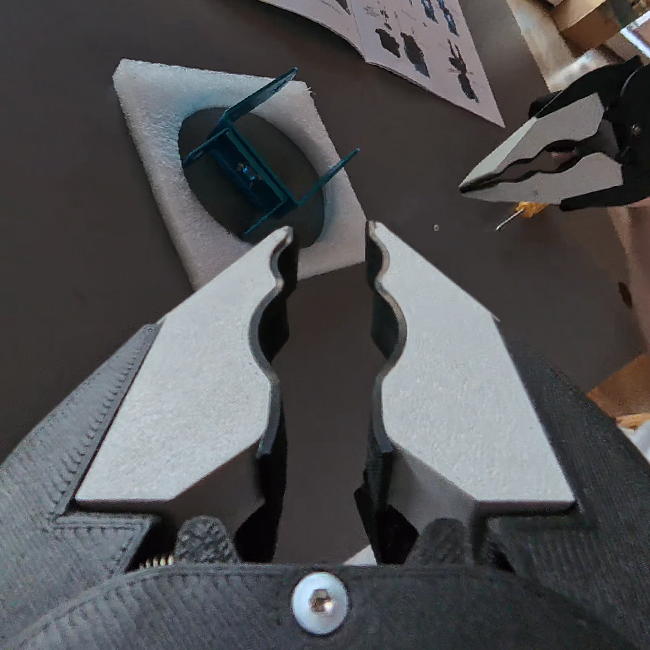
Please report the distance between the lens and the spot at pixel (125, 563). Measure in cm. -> 6.2 centimetres
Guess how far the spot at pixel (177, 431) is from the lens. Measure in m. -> 0.076 metres
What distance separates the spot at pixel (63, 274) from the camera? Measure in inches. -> 7.0 inches
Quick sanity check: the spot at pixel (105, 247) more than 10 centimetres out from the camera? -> yes
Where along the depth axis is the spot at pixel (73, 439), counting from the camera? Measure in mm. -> 76 millimetres
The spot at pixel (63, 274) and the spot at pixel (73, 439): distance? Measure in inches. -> 4.8 inches
